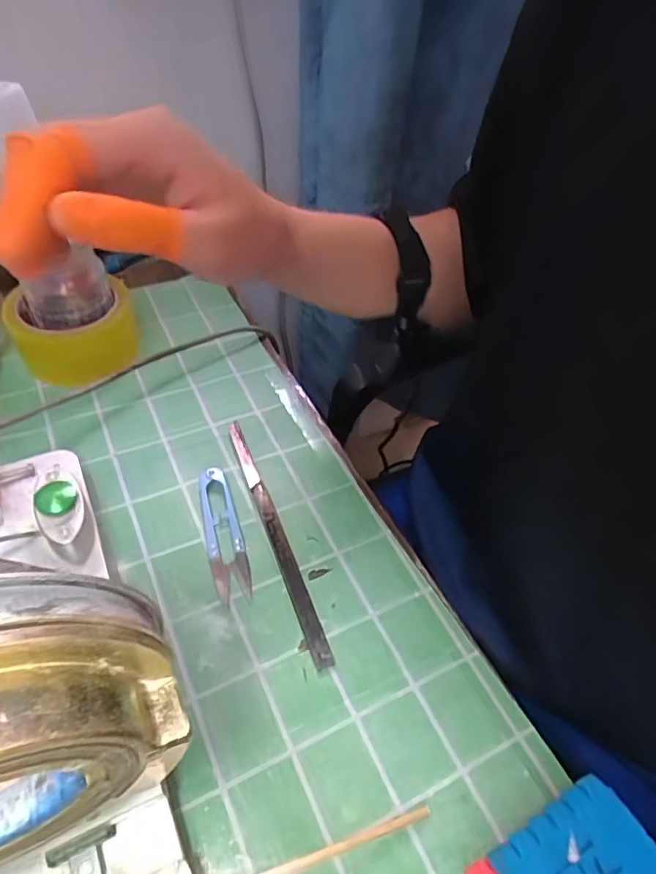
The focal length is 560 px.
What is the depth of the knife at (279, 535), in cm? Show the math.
Edges: (231, 423), (327, 668)
Actual size across the line of sight ≈ 18.1 cm
Apparent size = √((327 - 231)² + (668 - 423)²) = 263 px
Distance from the camera = focal length × actual size / apparent size = 560 × 18.1 / 263 = 38.5 cm
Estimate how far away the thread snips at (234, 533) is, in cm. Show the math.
Edges: (218, 467), (247, 597)
Actual size across the line of sight ≈ 9.0 cm
Apparent size = √((247 - 218)² + (597 - 467)²) = 133 px
Distance from the camera = focal length × actual size / apparent size = 560 × 9.0 / 133 = 37.9 cm
